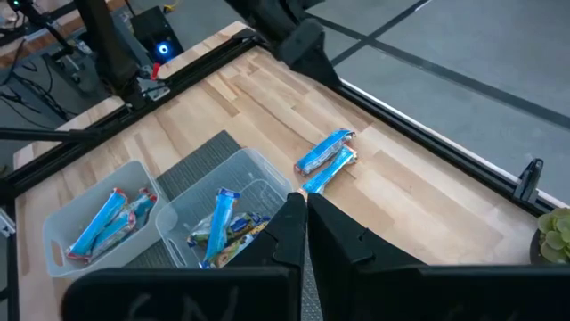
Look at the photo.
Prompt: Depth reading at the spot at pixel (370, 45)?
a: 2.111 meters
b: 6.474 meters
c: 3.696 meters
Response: a

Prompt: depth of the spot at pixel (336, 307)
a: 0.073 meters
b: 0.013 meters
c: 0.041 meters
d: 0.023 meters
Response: a

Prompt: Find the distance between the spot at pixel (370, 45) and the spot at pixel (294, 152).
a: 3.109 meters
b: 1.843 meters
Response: b

